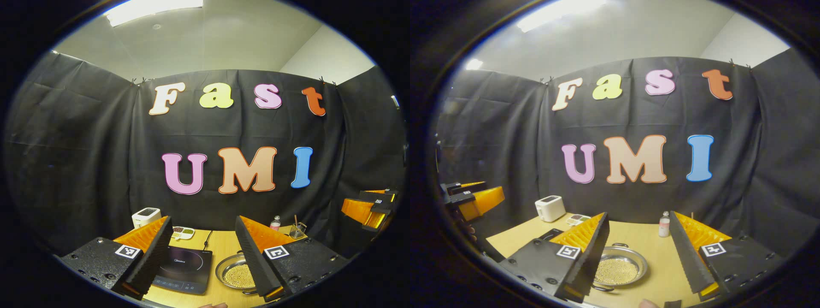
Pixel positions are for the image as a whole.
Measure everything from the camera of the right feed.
What is the depth value of the surface at <730, 190>?
A: 94 cm
B: 60 cm
Answer:
B: 60 cm
how far the surface at <602, 164> from the surface at <576, 87>
A: 201 cm
B: 114 cm
C: 65 cm
D: 37 cm
Answer:
C: 65 cm
Find the real distance, not the image one, between the surface at <558, 225> and the surface at <722, 106>.
A: 34 cm
B: 68 cm
C: 136 cm
Answer:
C: 136 cm
which is nearer, the surface at <565, 196> or the surface at <558, 225>
A: the surface at <565, 196>
B: the surface at <558, 225>
Answer:
B: the surface at <558, 225>
